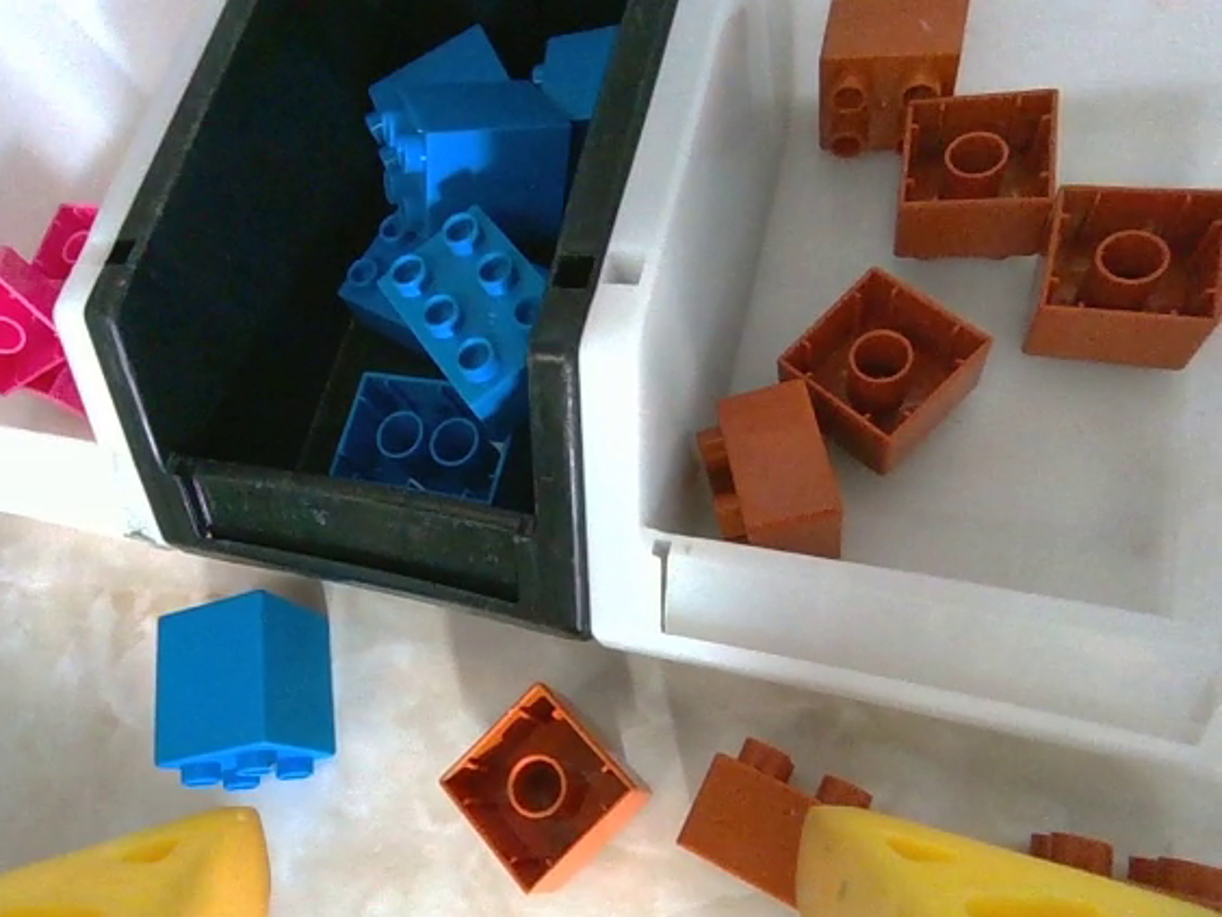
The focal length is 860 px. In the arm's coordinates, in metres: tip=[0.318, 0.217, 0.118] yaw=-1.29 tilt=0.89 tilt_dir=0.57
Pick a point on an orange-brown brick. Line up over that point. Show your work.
Orange-brown brick: pixel (776, 493)
Spot straight below the gripper: (697, 865)
Gap right in the image ≈ 0.028 m
Gap up in the image ≈ 0.069 m
Image right, in the arm's axes = (cos(yaw), sin(yaw)) = (cos(-1.29), sin(-1.29)) = (0.277, -0.961)
Image up, in the arm's axes = (-sin(yaw), cos(yaw)) = (0.961, 0.277)
Move = gap right × image right + gap up × image up = 0.028 × (0.277, -0.961) + 0.069 × (0.961, 0.277) = (0.074, -0.008) m
Goal = tip + move = (0.318, 0.217) + (0.074, -0.008) = (0.392, 0.209) m
Length of the move = √(0.074² + (-0.008)²) = 0.074 m
Lined up before moving (within 0.02 m)? 0.074 ≥ 0.02, so no
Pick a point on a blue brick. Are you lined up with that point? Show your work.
Blue brick: pixel (241, 714)
Spot straight below the gripper: (697, 865)
Gap right in the image ≈ -0.098 m
Gap up in the image ≈ 0.033 m
Image right, in the arm's axes = (cos(yaw), sin(yaw)) = (cos(-1.29), sin(-1.29)) = (0.277, -0.961)
Image up, in the arm's axes = (-sin(yaw), cos(yaw)) = (0.961, 0.277)
Move = gap right × image right + gap up × image up = -0.098 × (0.277, -0.961) + 0.033 × (0.961, 0.277) = (0.005, 0.103) m
Goal = tip + move = (0.318, 0.217) + (0.005, 0.103) = (0.323, 0.320) m
Length of the move = √(0.005² + 0.103²) = 0.103 m
Lined up (within 0.02 m)? 0.103 ≥ 0.02, so no
